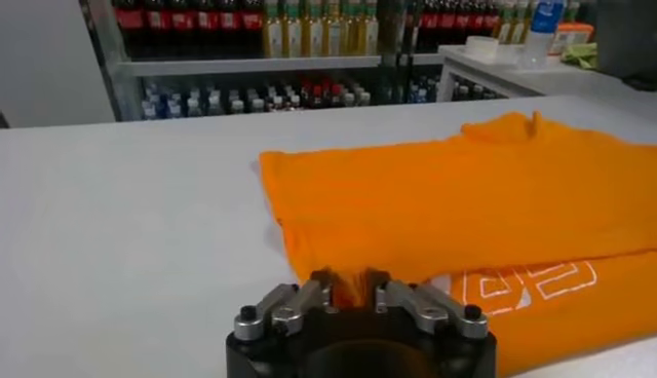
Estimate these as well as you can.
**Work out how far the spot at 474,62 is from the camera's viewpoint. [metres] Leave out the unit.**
1.016

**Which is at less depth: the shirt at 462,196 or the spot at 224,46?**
shirt at 462,196

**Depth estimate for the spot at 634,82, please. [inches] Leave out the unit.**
32.0

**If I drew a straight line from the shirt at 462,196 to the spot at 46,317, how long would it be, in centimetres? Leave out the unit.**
37.0

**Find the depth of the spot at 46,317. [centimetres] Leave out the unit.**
22.5

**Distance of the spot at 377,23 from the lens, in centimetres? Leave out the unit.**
122.8

